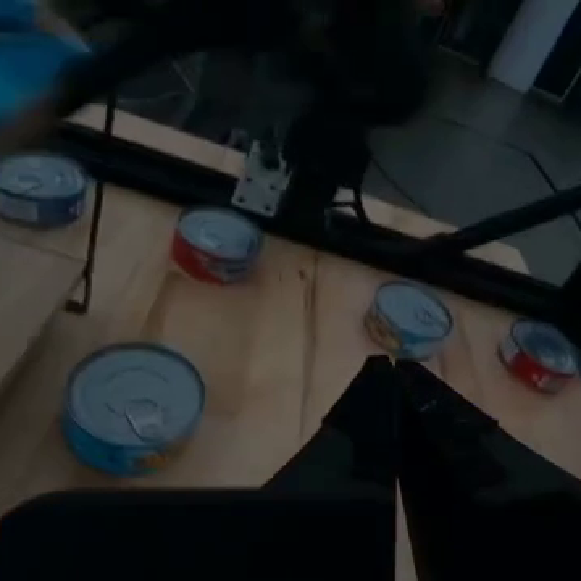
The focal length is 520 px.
Would a person facing the camera need to reach to their left to get the teal tin near (133, 409)?
=> no
Were the teal tin near (133, 409) exchanged with an item placed at the very middle of the picture, in which direction, left or right, would the item be carried?
=> left
